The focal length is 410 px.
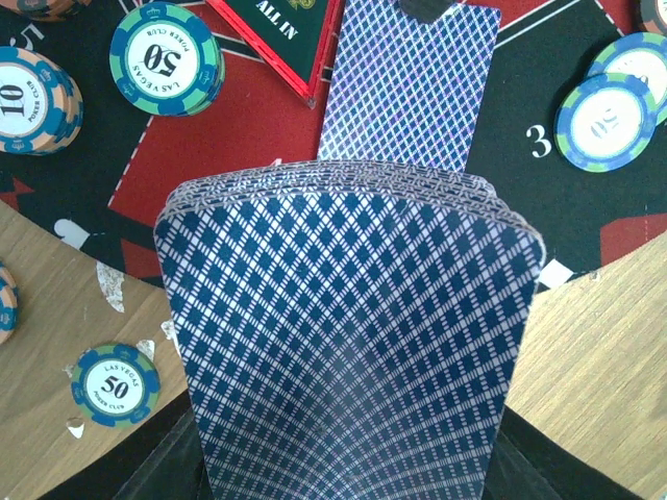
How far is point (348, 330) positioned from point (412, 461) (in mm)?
31

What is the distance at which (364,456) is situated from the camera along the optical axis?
0.254ft

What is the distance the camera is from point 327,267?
62 millimetres

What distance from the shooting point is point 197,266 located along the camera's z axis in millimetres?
61

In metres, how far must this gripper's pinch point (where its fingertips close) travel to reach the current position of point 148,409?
0.132

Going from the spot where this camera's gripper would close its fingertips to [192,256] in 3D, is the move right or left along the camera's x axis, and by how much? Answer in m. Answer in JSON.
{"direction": "left", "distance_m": 0.021}

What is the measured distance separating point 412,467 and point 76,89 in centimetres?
18.6

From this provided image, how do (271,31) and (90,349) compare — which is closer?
(271,31)

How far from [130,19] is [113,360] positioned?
14.2 cm

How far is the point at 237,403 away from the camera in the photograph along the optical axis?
0.233ft

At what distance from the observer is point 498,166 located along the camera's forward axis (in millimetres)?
176

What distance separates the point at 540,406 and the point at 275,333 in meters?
0.178

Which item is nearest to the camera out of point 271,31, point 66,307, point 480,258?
point 480,258

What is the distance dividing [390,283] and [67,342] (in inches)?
7.24

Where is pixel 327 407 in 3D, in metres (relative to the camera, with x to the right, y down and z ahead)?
(-0.001, 0.027, 0.073)

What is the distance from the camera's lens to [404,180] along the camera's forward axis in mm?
64

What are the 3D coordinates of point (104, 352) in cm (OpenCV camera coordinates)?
(-10.3, 4.5, 18.4)

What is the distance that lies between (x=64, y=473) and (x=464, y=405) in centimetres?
21.3

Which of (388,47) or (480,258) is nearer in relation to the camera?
(480,258)

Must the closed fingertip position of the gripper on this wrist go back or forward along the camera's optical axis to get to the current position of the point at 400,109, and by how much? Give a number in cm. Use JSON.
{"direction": "forward", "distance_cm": 7.2}

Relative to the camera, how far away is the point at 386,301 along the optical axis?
0.207ft

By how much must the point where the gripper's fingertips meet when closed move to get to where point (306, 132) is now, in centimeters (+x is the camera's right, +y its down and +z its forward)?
(-1.1, -8.6, 7.8)

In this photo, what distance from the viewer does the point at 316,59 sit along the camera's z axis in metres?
0.166

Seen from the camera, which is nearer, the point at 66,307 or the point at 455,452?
the point at 455,452

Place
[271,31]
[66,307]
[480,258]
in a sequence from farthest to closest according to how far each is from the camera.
[66,307] > [271,31] > [480,258]

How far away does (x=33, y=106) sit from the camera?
157 mm

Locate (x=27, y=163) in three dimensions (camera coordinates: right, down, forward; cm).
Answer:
(-13.0, -3.9, 17.3)
